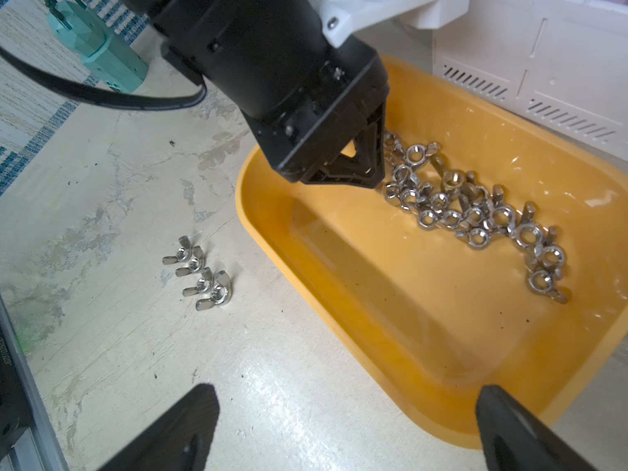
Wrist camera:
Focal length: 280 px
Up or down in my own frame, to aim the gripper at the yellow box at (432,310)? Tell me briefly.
Move the gripper down.

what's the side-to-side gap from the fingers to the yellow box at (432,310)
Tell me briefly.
For the yellow box at (432,310): 6.5 centimetres right.

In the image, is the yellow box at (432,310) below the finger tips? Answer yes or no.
No.

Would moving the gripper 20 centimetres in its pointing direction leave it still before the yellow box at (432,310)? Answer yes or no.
No

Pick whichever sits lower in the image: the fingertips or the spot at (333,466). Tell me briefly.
The spot at (333,466) is lower in the image.

